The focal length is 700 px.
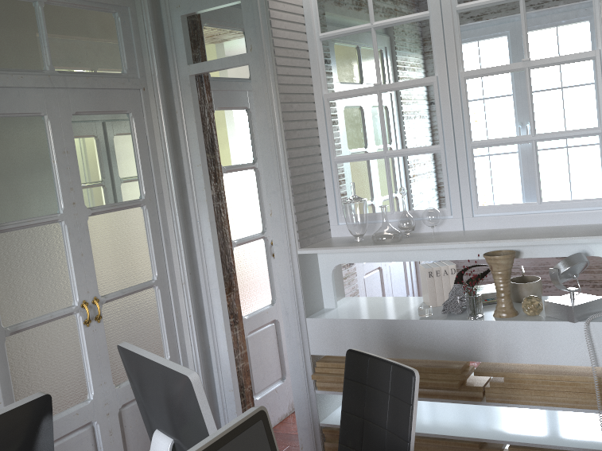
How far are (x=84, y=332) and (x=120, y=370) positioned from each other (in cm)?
30

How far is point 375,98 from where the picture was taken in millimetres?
3517

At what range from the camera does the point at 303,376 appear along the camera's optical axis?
3547mm

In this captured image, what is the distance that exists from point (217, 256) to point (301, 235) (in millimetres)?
536

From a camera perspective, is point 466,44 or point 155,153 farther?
point 155,153

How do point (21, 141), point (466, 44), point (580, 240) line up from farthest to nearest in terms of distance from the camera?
point (466, 44) > point (21, 141) > point (580, 240)

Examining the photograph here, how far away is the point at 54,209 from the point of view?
3.11 metres

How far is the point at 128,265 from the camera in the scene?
3464 millimetres

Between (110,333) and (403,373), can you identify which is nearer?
(403,373)

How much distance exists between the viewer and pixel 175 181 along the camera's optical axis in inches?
144

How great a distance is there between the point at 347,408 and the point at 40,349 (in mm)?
1329

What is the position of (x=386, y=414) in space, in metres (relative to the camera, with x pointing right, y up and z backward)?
(0.30, -0.66, -2.45)

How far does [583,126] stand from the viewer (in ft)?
9.96

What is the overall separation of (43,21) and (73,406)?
66.1 inches

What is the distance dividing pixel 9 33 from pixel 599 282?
5.35m

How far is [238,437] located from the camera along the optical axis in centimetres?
128

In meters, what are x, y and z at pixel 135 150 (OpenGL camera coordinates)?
(-0.82, 0.37, -3.54)

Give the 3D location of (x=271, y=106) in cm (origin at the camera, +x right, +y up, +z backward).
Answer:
(-14, 57, -340)

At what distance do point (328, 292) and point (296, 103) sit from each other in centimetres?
98

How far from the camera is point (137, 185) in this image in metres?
3.55

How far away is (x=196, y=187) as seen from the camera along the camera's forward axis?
3727 mm

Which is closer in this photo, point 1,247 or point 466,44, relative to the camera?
point 1,247

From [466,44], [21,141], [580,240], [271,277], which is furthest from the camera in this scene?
[271,277]
